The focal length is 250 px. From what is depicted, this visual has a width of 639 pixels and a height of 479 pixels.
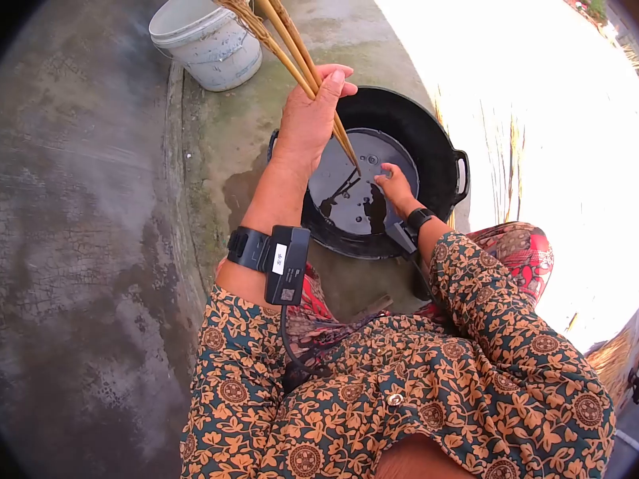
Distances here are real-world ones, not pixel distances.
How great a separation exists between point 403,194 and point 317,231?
231 mm

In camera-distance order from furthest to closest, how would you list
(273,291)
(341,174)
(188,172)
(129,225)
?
(341,174) > (188,172) > (129,225) > (273,291)

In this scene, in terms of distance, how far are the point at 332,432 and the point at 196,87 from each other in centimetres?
106.6

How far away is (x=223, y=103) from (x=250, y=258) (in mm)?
783

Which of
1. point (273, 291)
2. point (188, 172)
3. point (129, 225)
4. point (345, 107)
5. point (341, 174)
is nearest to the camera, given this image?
point (273, 291)

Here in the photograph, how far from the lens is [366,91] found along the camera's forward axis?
57.4 cm

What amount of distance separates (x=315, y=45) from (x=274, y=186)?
843mm

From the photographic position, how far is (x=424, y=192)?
64.3 centimetres

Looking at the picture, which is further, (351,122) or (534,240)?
(351,122)

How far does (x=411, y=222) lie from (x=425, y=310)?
0.525 feet

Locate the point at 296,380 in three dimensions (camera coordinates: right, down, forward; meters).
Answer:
(-0.035, 0.205, 0.315)

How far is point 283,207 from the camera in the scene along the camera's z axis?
0.758ft

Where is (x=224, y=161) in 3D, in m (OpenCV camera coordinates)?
(-0.317, -0.263, 0.749)

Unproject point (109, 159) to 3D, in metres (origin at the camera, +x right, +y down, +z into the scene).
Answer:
(-0.535, -0.210, 0.432)

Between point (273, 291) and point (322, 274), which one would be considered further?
point (322, 274)

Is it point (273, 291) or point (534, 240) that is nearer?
point (273, 291)

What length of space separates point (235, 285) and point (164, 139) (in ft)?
2.531

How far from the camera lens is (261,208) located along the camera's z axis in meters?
0.230

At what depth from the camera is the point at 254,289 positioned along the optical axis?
0.739ft

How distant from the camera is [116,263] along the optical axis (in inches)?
16.86

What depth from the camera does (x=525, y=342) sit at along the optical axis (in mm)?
152

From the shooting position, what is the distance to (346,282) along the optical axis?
72.3cm

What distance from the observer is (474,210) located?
0.699m
